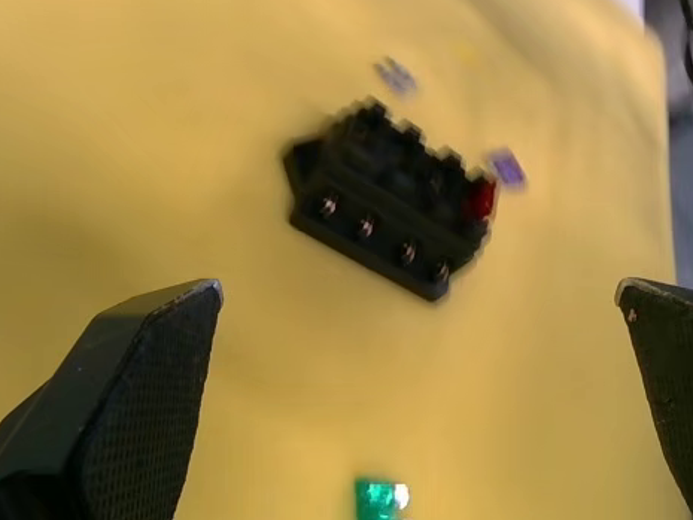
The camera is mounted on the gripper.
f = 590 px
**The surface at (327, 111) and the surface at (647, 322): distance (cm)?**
16 cm

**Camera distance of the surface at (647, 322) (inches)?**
4 in

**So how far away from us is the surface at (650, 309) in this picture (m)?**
0.09 m

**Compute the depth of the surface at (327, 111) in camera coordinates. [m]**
0.23 m

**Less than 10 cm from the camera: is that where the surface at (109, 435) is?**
Yep

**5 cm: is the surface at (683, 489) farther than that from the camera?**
Yep

